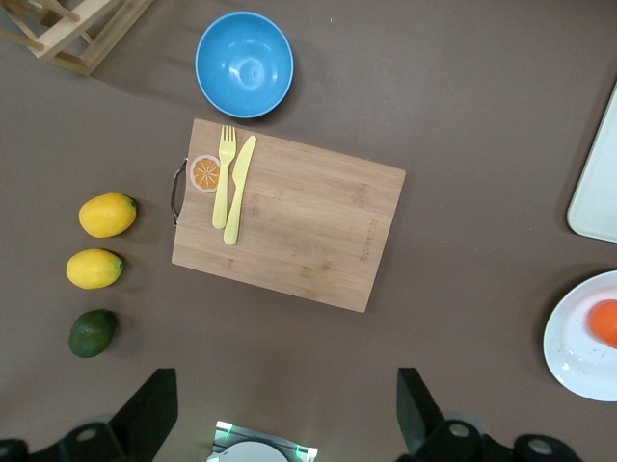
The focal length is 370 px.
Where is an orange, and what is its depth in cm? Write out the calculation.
Location: (603, 315)
Edge pixels: (602, 301), (602, 341)
Span in the image = 341 - 301 = 40 px
Physical span: about 6.0 cm
Distance = focal length * physical span / span in the image = 370 * 6.0 / 40 = 55.5 cm
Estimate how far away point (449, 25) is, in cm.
51.9
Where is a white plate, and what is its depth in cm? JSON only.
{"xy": [583, 363], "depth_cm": 60.9}
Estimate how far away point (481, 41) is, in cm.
52.0
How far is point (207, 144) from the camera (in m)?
0.568
